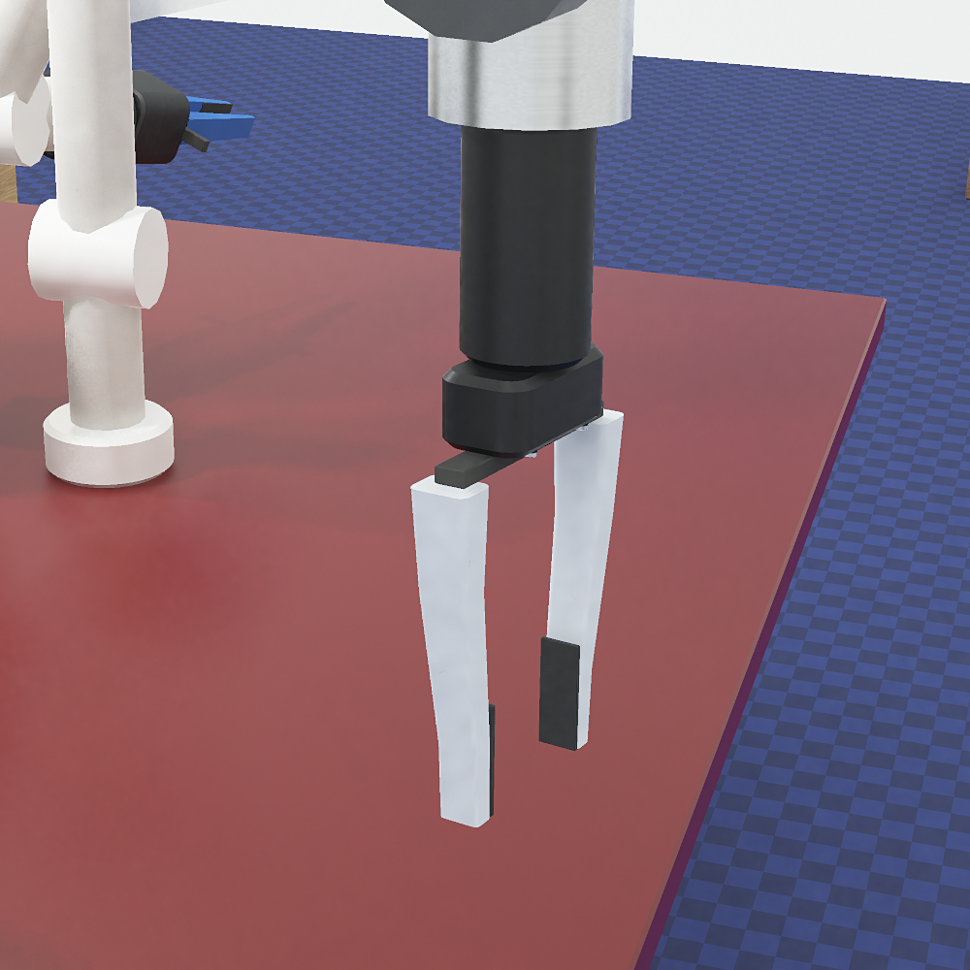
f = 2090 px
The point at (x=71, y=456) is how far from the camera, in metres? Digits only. 1.36
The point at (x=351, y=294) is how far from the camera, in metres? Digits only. 1.75
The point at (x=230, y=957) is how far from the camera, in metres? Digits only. 0.91
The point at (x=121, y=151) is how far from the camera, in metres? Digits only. 1.30
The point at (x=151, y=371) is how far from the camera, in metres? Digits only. 1.57
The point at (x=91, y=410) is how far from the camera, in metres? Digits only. 1.36
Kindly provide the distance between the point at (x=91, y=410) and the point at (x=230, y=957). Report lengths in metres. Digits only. 0.54
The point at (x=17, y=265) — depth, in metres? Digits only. 1.80
